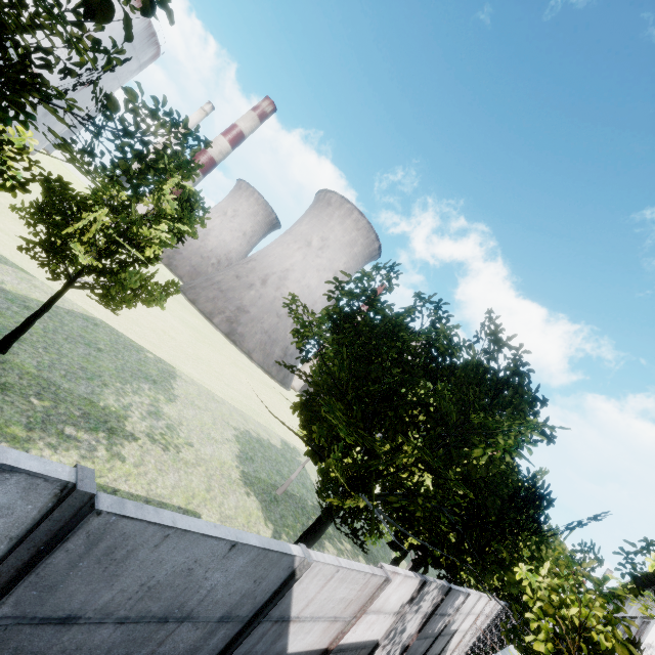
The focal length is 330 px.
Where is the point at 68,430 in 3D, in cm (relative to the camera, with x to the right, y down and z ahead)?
(-694, 275, 876)

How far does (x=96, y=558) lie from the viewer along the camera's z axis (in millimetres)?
2355

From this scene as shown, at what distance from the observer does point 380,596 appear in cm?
656

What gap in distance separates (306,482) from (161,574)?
883 inches

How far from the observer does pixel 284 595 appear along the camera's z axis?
13.1 feet

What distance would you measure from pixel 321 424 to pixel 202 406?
12631mm

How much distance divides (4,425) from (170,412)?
7.78 m

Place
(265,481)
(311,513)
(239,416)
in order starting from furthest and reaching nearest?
(239,416)
(311,513)
(265,481)

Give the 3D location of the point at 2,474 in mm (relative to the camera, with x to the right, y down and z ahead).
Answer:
(-1927, 871, 1942)

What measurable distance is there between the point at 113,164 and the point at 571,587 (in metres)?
10.3

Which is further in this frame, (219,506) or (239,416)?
(239,416)

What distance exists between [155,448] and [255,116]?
66.3m

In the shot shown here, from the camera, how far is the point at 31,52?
3172 millimetres

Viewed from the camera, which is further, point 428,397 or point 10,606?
point 428,397

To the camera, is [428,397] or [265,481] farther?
[265,481]

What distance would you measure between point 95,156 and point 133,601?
6546mm

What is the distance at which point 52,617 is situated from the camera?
236cm

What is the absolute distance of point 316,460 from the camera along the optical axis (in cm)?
940

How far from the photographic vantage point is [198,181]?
59.7m

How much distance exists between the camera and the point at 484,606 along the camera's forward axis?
51.2ft

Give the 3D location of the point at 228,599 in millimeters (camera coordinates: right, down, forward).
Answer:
(-1049, 2886, 3479)

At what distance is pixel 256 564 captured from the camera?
11.5ft

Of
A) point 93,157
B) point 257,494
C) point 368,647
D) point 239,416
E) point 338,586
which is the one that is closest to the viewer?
point 338,586
